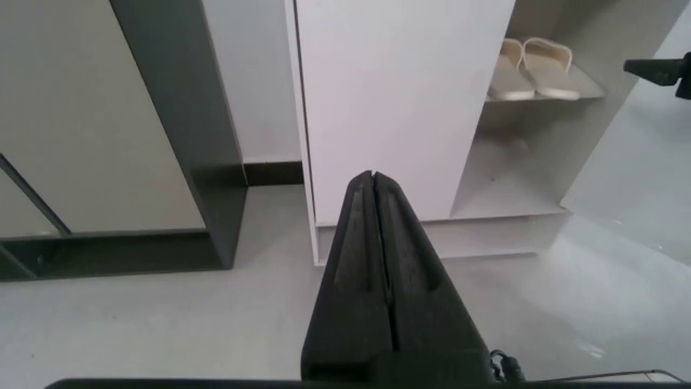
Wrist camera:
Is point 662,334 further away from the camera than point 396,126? Yep.
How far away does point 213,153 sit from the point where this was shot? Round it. 64 cm.
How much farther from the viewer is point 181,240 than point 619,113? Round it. 22 cm.
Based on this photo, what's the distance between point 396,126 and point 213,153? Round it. 35 cm.
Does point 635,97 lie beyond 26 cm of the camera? Yep.
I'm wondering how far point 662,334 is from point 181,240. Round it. 91 cm.
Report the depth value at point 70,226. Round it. 58 cm.
